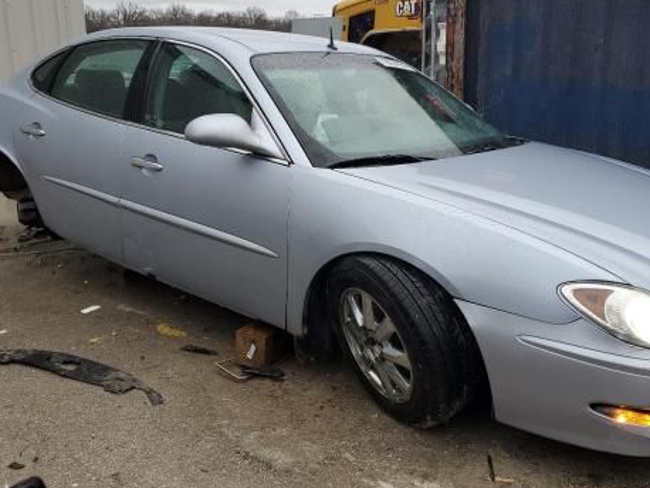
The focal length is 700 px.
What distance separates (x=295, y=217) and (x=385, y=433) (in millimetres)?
890

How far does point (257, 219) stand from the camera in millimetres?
2899

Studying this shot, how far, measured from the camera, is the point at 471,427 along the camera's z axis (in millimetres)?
2676

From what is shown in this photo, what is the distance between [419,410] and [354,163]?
0.99 meters

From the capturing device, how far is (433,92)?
3654 mm

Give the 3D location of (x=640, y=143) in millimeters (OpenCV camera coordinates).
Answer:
(2663, -842, 5719)

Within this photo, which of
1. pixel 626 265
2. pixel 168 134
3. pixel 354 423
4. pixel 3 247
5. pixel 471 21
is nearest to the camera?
pixel 626 265

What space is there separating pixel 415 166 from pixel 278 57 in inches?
36.3

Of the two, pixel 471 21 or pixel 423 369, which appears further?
pixel 471 21

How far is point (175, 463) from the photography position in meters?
2.54

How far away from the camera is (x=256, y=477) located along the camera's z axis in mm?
2442

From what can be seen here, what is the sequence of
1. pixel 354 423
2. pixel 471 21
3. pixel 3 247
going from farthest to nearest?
pixel 471 21 > pixel 3 247 > pixel 354 423

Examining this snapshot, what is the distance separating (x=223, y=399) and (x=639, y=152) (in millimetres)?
4370

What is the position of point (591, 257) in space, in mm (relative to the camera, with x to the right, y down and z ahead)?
(845, 43, 2181)

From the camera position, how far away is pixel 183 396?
301cm

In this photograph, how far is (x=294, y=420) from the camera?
279cm

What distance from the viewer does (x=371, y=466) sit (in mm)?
2485

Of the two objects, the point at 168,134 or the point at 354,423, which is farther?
the point at 168,134

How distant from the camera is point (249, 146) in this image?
287 cm

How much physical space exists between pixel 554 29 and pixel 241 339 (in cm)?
436

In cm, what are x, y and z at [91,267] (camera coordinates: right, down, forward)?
(-151, 15, 471)

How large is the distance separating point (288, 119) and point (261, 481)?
142cm
